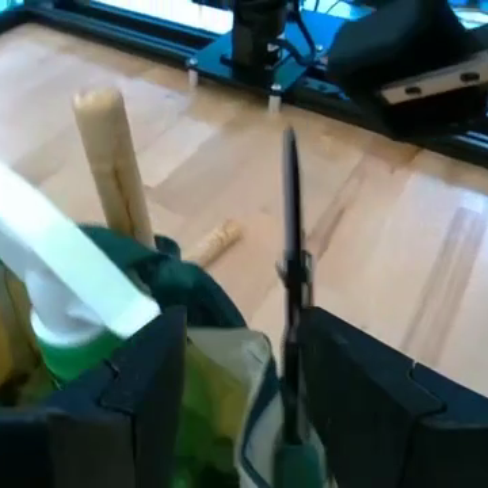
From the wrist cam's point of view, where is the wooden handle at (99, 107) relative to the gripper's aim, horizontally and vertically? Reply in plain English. Needs 1.8 in left and 1.9 in up to point at the wooden handle at (99, 107).
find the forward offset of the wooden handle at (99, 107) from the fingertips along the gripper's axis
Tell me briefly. Around 2.3 in forward.
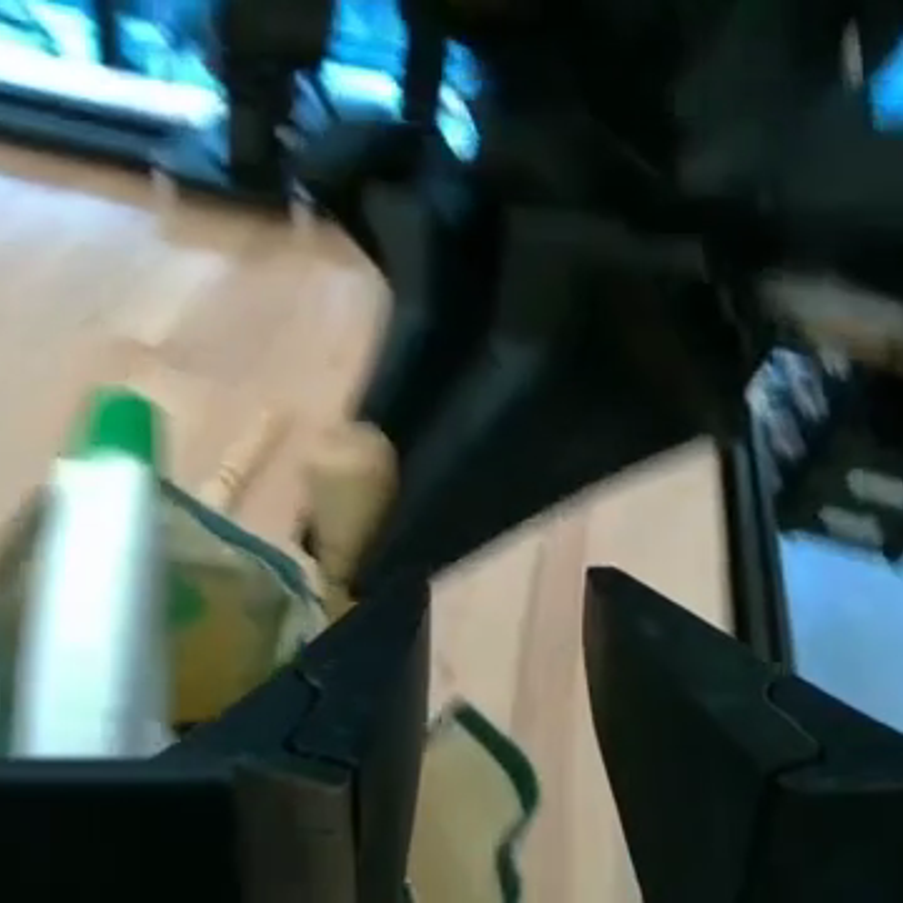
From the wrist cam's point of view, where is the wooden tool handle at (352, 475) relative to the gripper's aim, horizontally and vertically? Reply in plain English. Needs 1.0 in left and 0.0 in up to point at the wooden tool handle at (352, 475).
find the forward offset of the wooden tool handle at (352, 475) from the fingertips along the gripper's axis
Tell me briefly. Around 1.8 in forward.
